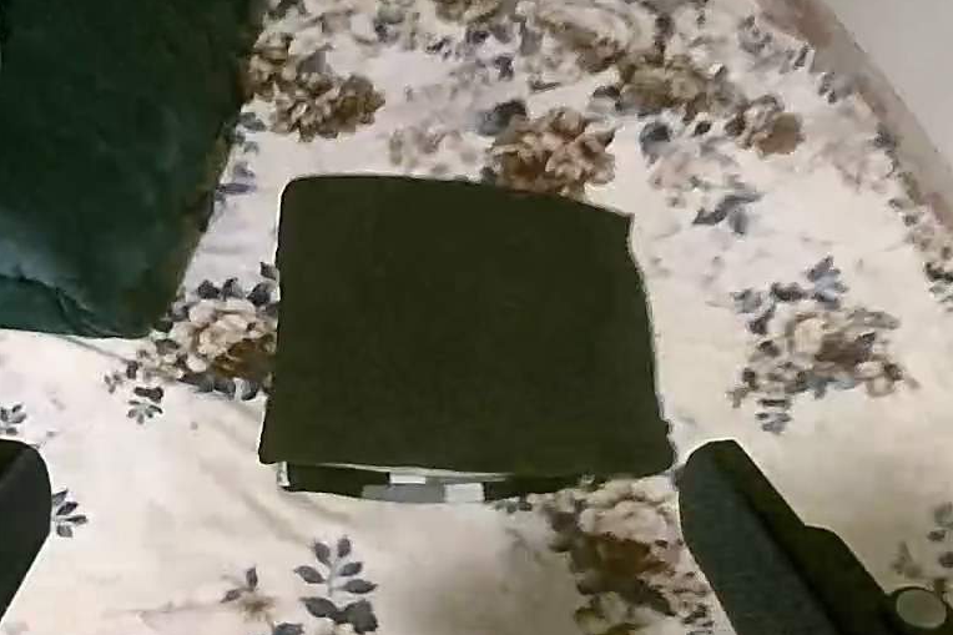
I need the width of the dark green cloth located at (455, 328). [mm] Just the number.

323

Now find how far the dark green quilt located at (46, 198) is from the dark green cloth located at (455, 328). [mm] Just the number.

425

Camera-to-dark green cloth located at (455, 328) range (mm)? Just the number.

636

